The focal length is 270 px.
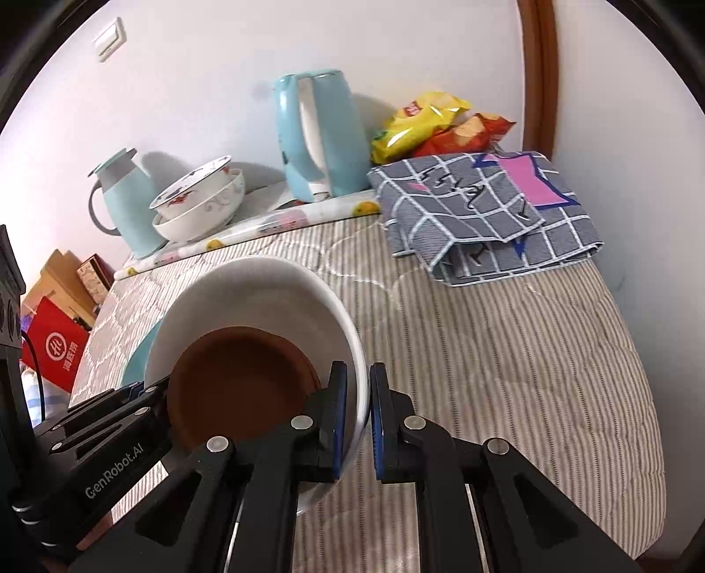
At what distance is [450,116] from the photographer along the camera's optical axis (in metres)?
0.320

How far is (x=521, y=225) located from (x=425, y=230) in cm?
12.4

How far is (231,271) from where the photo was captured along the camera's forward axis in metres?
0.130

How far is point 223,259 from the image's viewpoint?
0.382 m

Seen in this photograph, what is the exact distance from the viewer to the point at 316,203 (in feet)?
1.186

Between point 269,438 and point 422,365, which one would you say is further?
point 422,365

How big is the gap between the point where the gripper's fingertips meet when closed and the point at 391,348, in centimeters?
11.9

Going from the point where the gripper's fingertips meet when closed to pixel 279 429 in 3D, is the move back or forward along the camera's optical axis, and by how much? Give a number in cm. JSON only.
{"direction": "back", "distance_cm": 5.6}

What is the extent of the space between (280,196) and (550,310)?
1.510 ft

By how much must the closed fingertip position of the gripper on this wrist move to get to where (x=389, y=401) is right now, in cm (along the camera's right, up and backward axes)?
(1.0, 0.2, 4.1)

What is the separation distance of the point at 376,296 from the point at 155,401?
227 mm

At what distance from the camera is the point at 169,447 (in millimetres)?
83

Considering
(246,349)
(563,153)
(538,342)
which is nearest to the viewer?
(246,349)

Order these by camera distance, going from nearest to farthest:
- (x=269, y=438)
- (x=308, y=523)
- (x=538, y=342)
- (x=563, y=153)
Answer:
(x=269, y=438), (x=308, y=523), (x=538, y=342), (x=563, y=153)

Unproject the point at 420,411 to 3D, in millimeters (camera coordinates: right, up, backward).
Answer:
(50, -90, -204)

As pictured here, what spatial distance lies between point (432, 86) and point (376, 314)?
0.440 m

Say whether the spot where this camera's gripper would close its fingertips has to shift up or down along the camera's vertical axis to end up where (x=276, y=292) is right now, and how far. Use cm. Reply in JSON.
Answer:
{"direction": "up", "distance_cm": 4.1}

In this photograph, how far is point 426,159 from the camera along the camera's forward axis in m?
0.309

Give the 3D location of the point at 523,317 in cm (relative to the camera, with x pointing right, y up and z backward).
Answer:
(16.4, -1.6, -23.3)

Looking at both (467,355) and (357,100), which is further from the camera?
(357,100)

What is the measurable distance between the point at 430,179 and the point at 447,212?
6.8cm

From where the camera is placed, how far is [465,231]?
0.238 m

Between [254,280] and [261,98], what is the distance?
1.490 feet

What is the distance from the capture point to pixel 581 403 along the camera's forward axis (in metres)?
0.169

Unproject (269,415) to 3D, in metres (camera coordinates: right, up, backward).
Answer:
(-0.040, -0.052, -0.110)

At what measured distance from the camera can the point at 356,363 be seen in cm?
9.8

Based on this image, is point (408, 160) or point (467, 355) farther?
point (408, 160)
